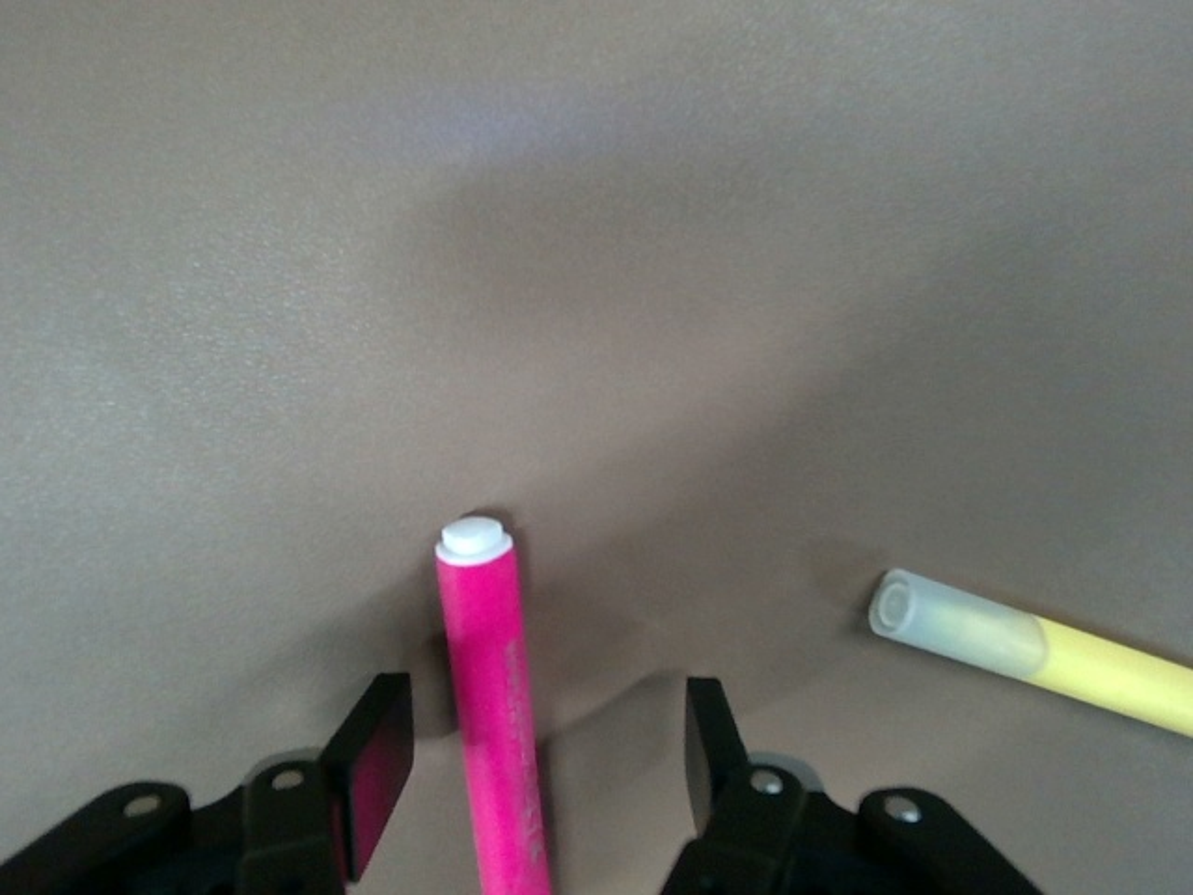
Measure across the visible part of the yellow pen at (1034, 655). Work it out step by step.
True size ≈ 1.5 cm
Edges: (1026, 681), (1047, 619)
Size in pixels = sqrt((1047 - 1026)^2 + (681 - 619)^2) = 65 px
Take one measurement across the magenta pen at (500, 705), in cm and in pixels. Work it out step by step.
True size ≈ 1.5 cm
Edges: (457, 711), (530, 702)
Size in pixels = sqrt((530 - 457)^2 + (711 - 702)^2) = 74 px
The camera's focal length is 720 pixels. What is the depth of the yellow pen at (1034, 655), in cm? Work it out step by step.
Depth = focal length * true size / size in pixels = 720 * 1.5 / 65 = 16.6 cm
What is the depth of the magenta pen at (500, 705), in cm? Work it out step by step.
Depth = focal length * true size / size in pixels = 720 * 1.5 / 74 = 14.6 cm
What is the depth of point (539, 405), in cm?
14.6
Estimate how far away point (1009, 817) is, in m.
0.180
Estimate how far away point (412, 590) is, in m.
0.152
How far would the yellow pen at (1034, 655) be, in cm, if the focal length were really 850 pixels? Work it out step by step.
Depth = focal length * true size / size in pixels = 850 * 1.5 / 65 = 19.6 cm
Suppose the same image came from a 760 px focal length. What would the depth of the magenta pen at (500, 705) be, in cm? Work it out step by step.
Depth = focal length * true size / size in pixels = 760 * 1.5 / 74 = 15.4 cm
